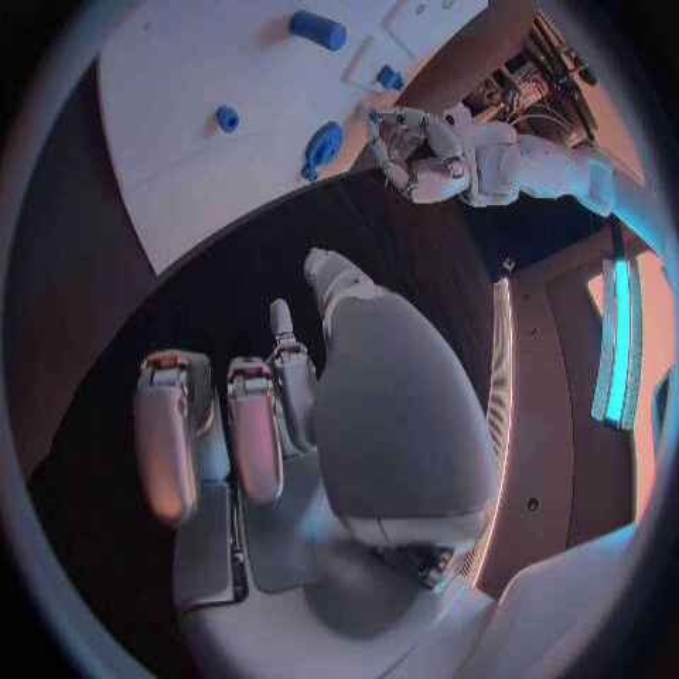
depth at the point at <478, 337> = 153.6cm
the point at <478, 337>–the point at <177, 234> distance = 208.7cm
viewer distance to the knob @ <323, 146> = 20.8cm
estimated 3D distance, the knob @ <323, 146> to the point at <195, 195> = 17.1cm
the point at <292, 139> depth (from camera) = 17.0cm
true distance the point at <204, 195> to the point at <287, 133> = 10.3cm
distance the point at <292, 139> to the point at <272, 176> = 4.9cm
